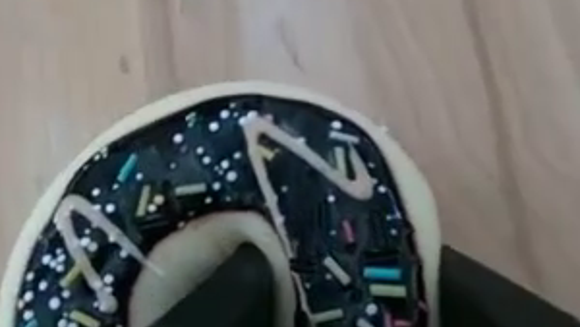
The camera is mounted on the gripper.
> Work out how far the spot at column 451, row 59 is from the camera's viewpoint.
13.5 centimetres.
> Let me know the depth of the sprinkled donut at column 223, row 237.
9.8 centimetres.
> Depth-wise, how much farther is the spot at column 80, row 142 than the spot at column 418, row 293?
4.4 centimetres.
> I'm trying to figure out how much farther back the spot at column 20, row 130 is than the spot at column 223, row 300. Any idea?
5.6 centimetres.
> Which is the closer of the two, the spot at column 405, row 59 or the spot at column 466, row 266?
The spot at column 466, row 266.
